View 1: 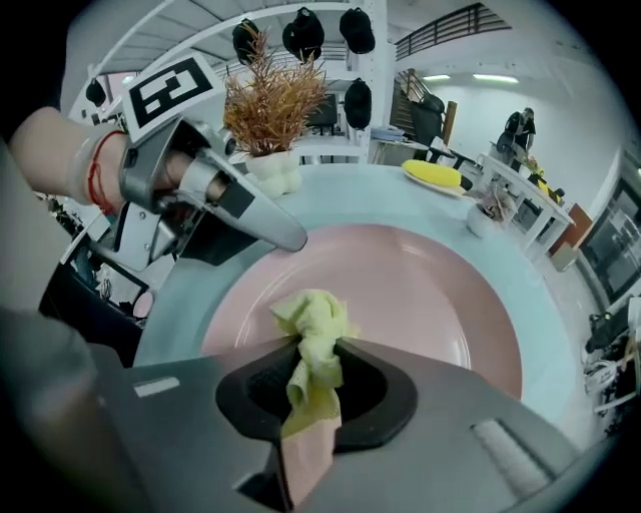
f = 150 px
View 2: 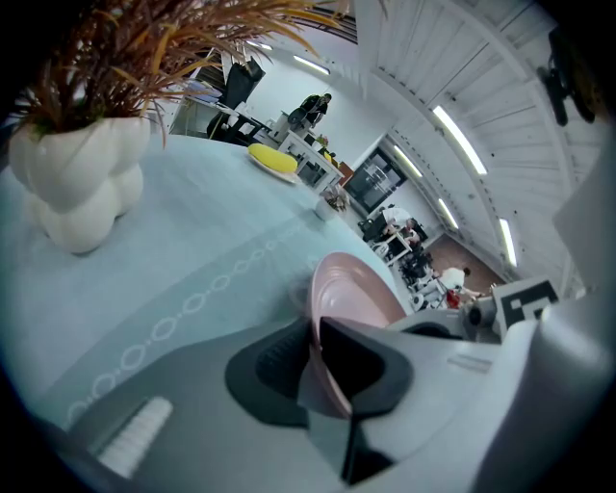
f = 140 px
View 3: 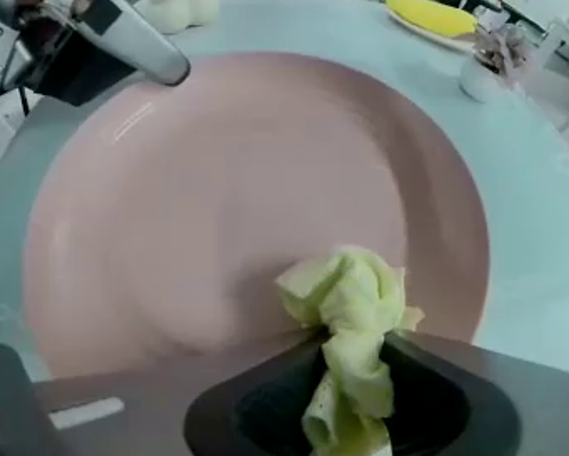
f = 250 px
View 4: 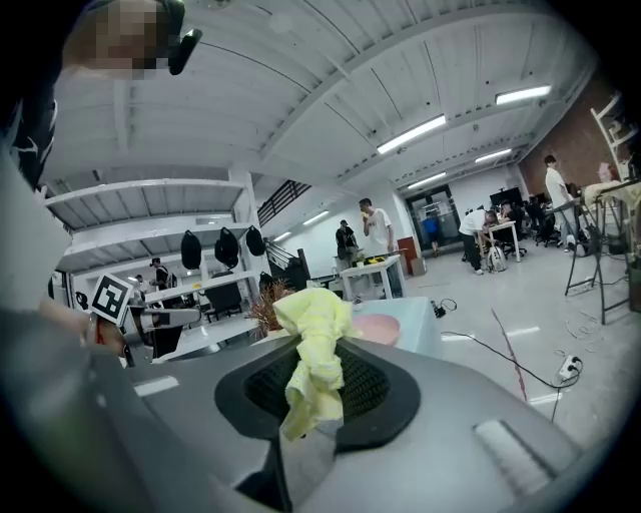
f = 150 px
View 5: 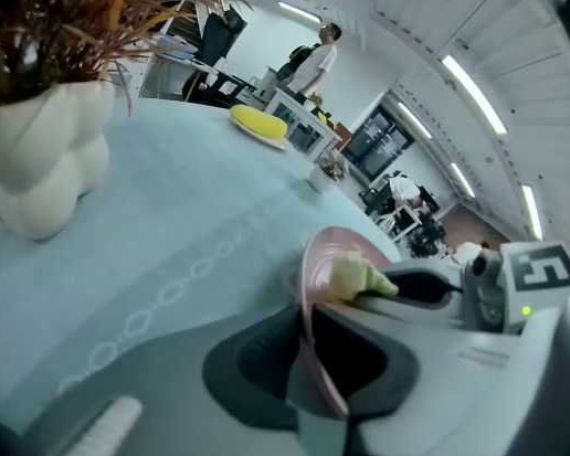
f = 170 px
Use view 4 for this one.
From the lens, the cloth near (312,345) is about 84 mm away.
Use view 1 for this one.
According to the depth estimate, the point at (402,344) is 107 mm from the camera.
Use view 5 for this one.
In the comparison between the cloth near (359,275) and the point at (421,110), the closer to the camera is the cloth near (359,275).
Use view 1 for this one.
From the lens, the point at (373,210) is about 239 mm away.
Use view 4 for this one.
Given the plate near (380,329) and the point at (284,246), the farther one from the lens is the point at (284,246).
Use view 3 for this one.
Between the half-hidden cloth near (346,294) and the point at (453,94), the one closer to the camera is the half-hidden cloth near (346,294).
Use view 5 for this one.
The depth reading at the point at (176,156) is 168 mm.
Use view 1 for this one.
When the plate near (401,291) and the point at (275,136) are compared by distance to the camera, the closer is the plate near (401,291).
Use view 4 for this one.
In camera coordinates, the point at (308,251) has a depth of 5739 mm.
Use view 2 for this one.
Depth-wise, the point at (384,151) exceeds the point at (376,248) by 1102 mm.
